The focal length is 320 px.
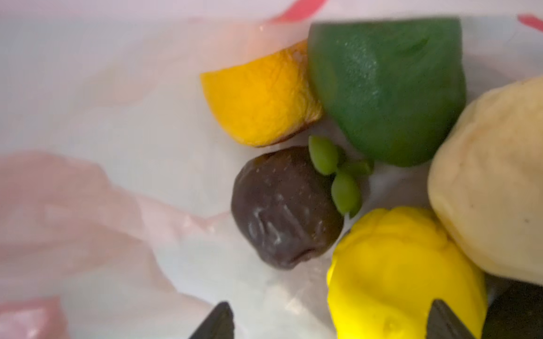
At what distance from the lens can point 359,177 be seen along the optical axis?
0.506 ft

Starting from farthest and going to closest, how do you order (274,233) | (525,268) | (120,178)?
(120,178), (274,233), (525,268)

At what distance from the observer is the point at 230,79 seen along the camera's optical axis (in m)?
0.149

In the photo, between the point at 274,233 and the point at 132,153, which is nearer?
the point at 274,233

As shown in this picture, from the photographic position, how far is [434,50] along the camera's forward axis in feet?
0.341

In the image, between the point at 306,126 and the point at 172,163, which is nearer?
the point at 306,126

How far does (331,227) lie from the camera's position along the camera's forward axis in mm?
142

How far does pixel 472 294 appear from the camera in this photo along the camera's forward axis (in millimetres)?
109

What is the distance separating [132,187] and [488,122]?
10.24 inches

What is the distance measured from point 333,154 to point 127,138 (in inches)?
7.94

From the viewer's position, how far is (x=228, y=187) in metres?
0.227

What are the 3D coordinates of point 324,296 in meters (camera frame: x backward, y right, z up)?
(-0.191, 0.033, -0.070)

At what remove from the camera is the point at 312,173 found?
142 mm

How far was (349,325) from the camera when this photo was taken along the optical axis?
122 millimetres

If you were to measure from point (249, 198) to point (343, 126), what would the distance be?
53 millimetres

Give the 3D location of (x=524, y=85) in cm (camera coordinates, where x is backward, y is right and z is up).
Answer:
(-8.9, 8.4, 2.6)

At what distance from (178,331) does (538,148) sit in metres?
0.255

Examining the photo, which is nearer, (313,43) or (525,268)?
(525,268)

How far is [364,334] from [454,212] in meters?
0.054

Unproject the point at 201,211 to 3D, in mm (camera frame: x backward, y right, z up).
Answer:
(-242, -47, -27)

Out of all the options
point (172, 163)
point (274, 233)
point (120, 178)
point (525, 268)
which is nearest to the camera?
point (525, 268)

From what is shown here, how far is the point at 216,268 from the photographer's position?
9.32 inches

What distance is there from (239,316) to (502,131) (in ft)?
0.639
